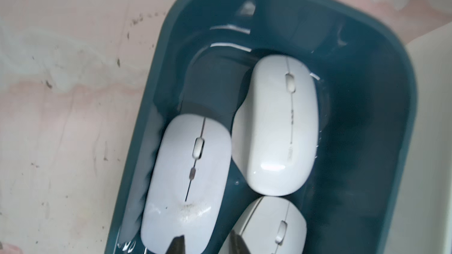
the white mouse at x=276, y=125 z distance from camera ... 15.3 centimetres
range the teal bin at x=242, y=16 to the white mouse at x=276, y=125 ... 7.8 centimetres
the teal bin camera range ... 14.4 centimetres
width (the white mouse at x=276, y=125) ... 6.8 centimetres
